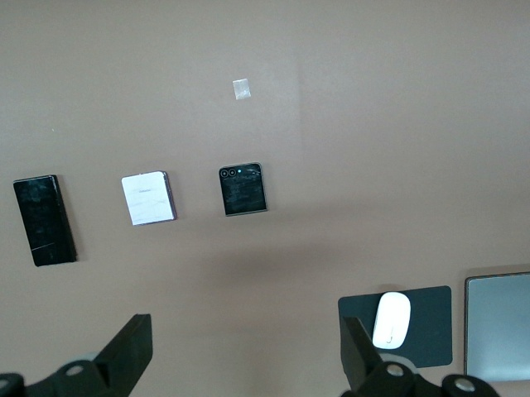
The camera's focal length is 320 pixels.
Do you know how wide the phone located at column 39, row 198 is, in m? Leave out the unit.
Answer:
0.077
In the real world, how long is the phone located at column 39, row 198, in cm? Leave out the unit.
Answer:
15.3
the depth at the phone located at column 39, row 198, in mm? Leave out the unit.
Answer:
546
